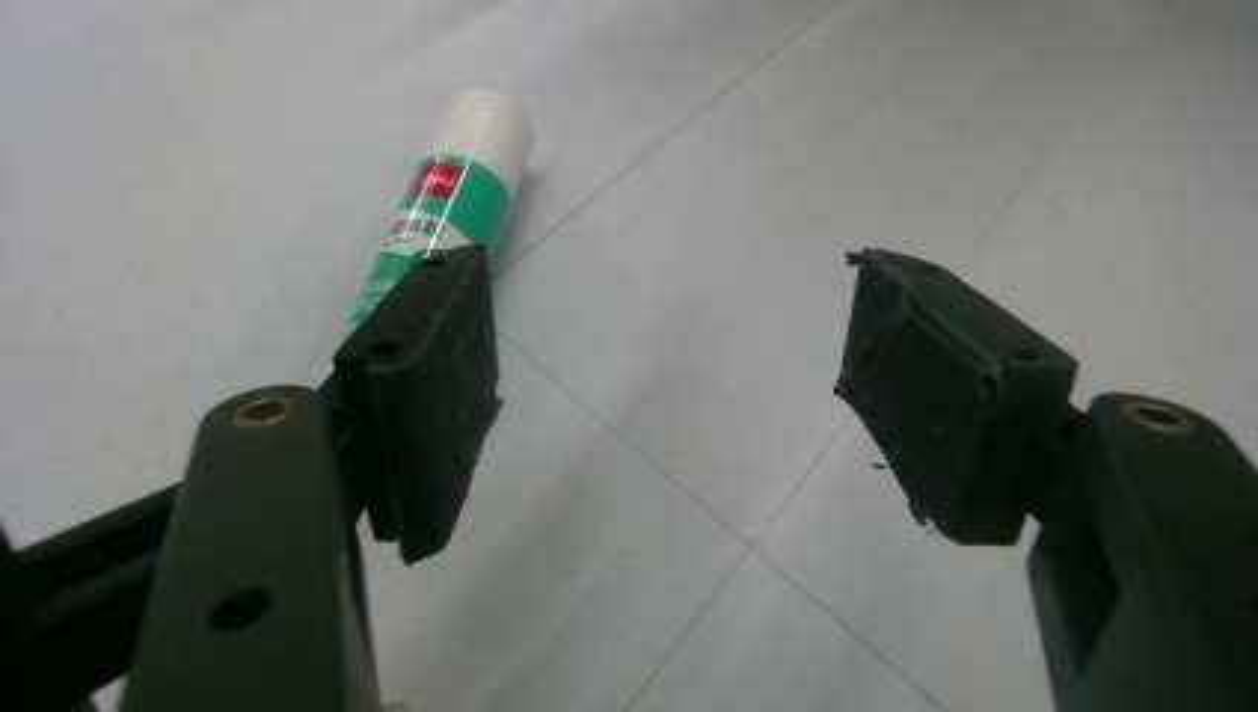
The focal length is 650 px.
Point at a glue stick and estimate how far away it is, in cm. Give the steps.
Pixel: (461, 194)
Edge pixels: (401, 203), (496, 246)
Apparent size = sqrt((496 - 401)^2 + (246 - 203)^2) = 104 px
Real size: about 2.4 cm
Distance = focal length * real size / apparent size = 650 * 2.4 / 104 = 15.0 cm
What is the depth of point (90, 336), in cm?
15.5
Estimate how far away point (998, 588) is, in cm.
14.0
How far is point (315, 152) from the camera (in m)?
0.187
